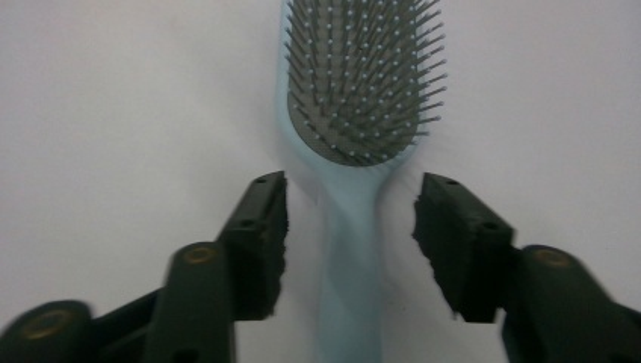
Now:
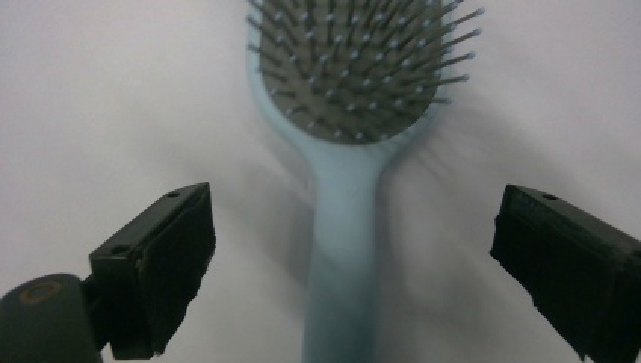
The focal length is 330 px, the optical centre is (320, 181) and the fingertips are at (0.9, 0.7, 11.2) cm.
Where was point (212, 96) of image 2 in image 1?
[241, 130]
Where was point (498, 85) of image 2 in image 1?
[460, 128]
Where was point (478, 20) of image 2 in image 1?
[443, 82]
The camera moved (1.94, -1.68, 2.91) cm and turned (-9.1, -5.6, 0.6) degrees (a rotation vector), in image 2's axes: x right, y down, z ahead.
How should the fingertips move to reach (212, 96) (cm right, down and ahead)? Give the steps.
Match in image 1: (241, 130)
Lens distortion: small
Corrected for the turn = (241, 130) rotated by (9.1, 5.6, -0.6) degrees = (271, 77)
Disparity in x = 271 - 212 = 59 px
Pixels from centre = 271 - 320 = -49 px
Depth = (focal length · move right - pixels from centre · move ahead) / disparity = (330 · 1.94 - (-49) · 2.91) / 59 = (640.2 - (-142.59)) / 59 = 782.79 / 59 = 13.3 cm
Right of the camera = (x - centre x) · depth / focal length = (212 - 320) · 13.3 / 330 = -4.4 cm
Down from the camera = (y - centre y) · depth / focal length = (96 - 181) · 13.3 / 330 = -3.4 cm
From the fingertips = (right, down, depth) - fingertips = (-4.4, -3.4, 13.3) - (0.9, 0.7, 11.2) = (-5.3, -4.1, 2.1) cm
If I closed now, would that point be between the fingertips? no
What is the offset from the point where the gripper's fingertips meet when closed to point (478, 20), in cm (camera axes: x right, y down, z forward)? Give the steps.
Match in image 1: (443, 82)
Lens distortion: small, but the point shifts too little to triangulate reliably
Depth by eye ≈ 13.2 cm
Right of the camera = (x - centre x) · depth / focal length = (478 - 320) · 13.2 / 330 = 6.3 cm
Down from the camera = (y - centre y) · depth / focal length = (20 - 181) · 13.2 / 330 = -6.4 cm
From the fingertips = (right, down, depth) - fingertips = (6.3, -6.4, 13.2) - (0.9, 0.7, 11.2) = (5.4, -7.1, 2.0) cm
If I closed now, would that point be between the fingertips? no
